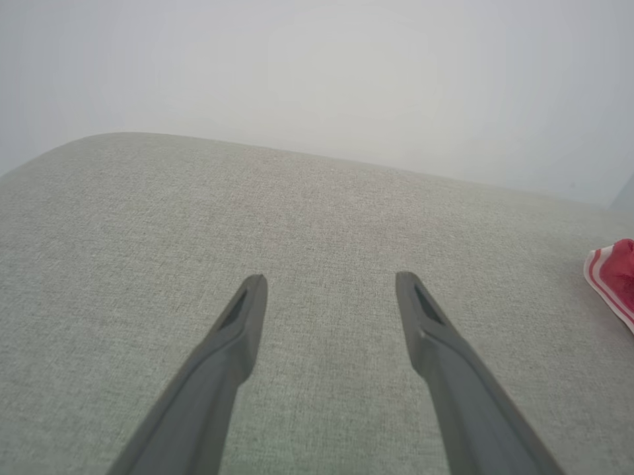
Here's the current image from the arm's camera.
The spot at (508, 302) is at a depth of 8.7 inches.
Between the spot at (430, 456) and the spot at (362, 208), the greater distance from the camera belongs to the spot at (362, 208).
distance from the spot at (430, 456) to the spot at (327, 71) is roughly 21.8 inches
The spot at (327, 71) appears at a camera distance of 21.4 inches.
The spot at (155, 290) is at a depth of 8.4 inches.
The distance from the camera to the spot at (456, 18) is 18.8 inches.
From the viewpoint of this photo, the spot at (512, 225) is 11.9 inches away.
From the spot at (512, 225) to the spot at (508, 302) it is 4.4 inches.
